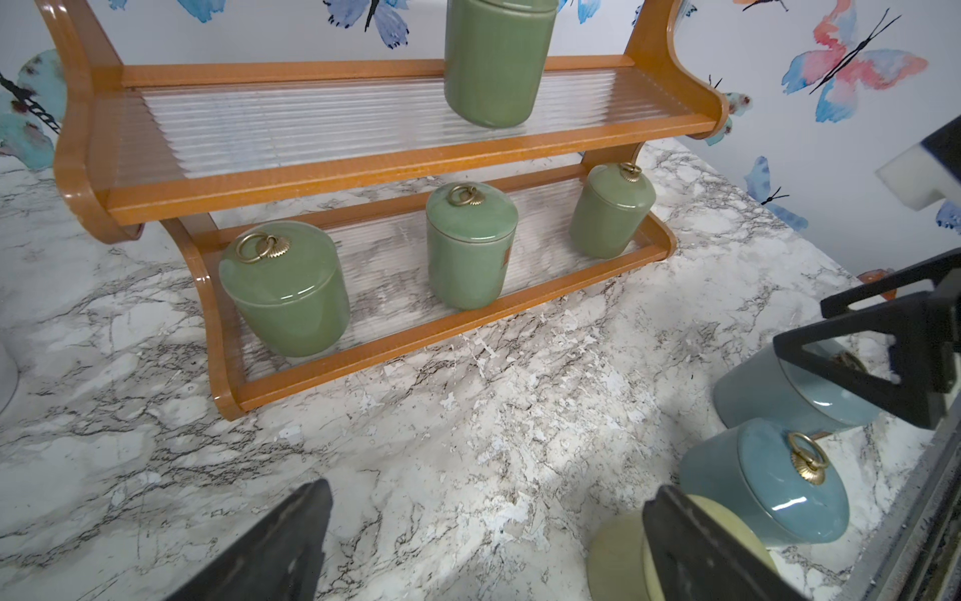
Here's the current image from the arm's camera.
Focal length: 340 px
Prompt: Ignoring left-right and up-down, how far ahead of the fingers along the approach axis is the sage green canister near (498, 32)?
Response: 21 centimeters

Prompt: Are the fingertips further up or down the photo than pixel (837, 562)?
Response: up

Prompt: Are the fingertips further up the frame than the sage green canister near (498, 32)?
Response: no

